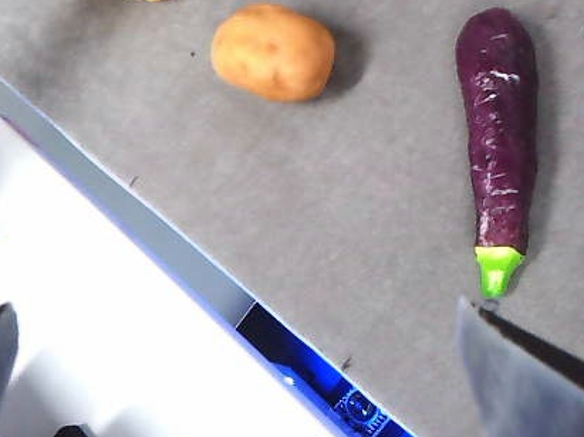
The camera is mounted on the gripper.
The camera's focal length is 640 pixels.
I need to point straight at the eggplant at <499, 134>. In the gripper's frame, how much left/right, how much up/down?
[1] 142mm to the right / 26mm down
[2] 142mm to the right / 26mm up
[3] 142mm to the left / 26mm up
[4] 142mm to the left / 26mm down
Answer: 1
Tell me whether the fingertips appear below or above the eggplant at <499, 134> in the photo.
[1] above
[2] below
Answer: 2
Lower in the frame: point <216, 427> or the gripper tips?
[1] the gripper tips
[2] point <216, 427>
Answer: 2
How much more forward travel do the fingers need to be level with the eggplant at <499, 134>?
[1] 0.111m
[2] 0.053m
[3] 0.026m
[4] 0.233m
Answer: 4
